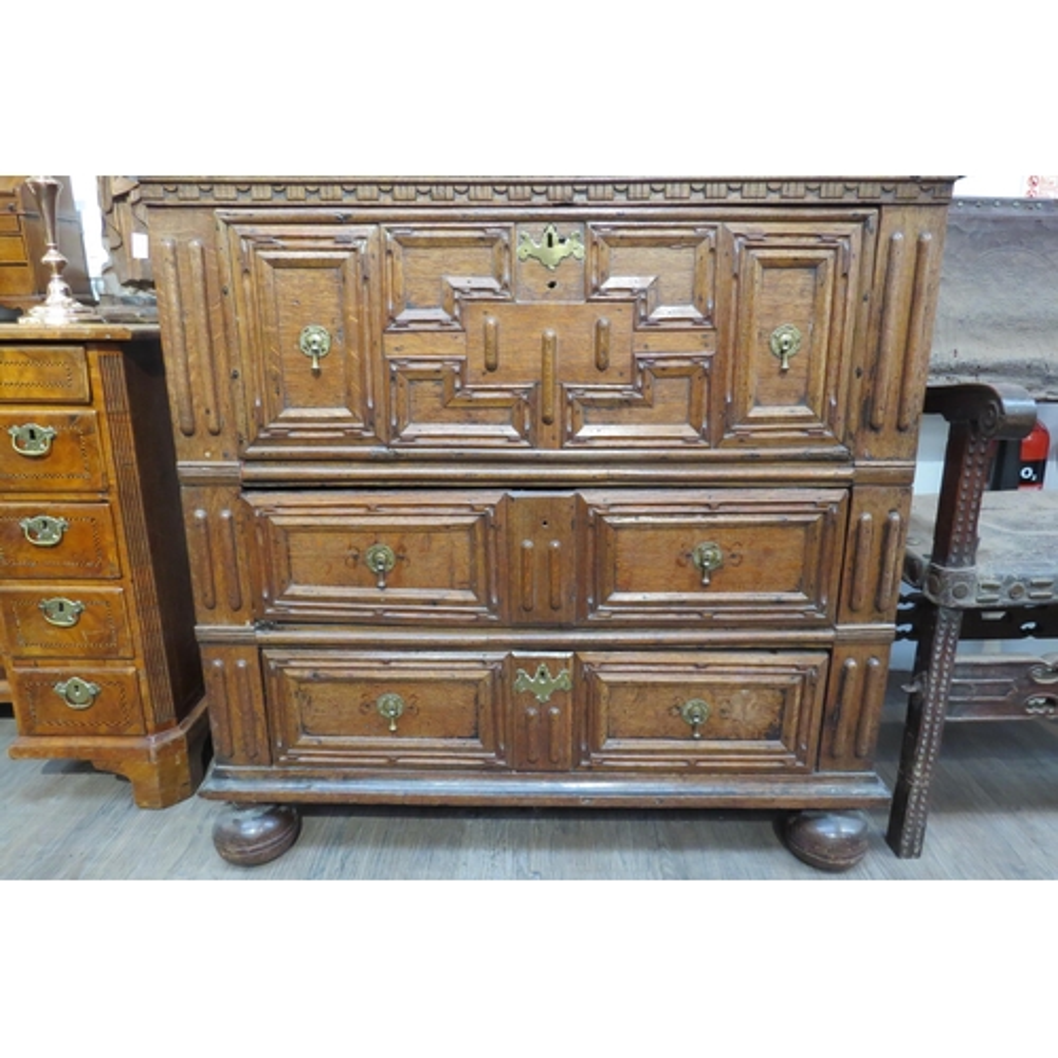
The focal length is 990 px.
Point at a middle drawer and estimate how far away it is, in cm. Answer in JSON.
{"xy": [551, 557], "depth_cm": 138.7}
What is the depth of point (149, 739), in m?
1.62
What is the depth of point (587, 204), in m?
1.28
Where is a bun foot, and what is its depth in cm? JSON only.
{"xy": [254, 832], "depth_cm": 150.1}
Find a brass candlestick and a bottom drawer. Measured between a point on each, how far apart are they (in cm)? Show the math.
Brass candlestick: at (58, 286), depth ≈ 153.2 cm
Bottom drawer: at (549, 709), depth ≈ 145.2 cm
Offset in the image plane ≈ 99.3 cm
Depth offset = 153.2 − 145.2 = 8.0 cm
Total distance = √(offset in the image plane² + depth offset²) = √(99.3² + 8.0²) = 99.6 cm
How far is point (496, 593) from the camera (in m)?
1.41
